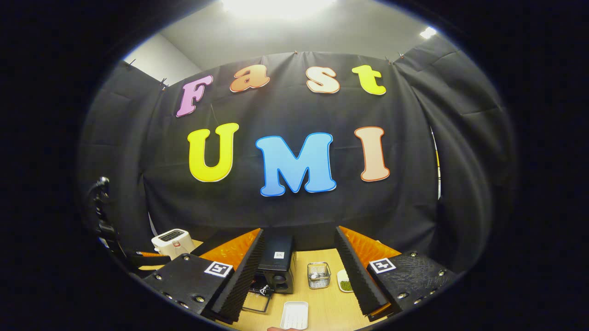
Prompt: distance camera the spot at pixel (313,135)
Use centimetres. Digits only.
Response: 63.3

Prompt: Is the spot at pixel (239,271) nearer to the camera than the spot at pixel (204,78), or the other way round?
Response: spot at pixel (239,271)

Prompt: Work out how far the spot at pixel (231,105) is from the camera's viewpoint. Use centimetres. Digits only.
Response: 63.6

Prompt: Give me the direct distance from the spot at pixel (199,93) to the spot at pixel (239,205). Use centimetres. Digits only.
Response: 77.6

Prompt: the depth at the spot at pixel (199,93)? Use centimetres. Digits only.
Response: 63.0

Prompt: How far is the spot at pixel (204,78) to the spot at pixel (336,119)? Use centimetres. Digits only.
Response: 87.2

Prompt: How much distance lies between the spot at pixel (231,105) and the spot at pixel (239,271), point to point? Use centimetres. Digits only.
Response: 77.6

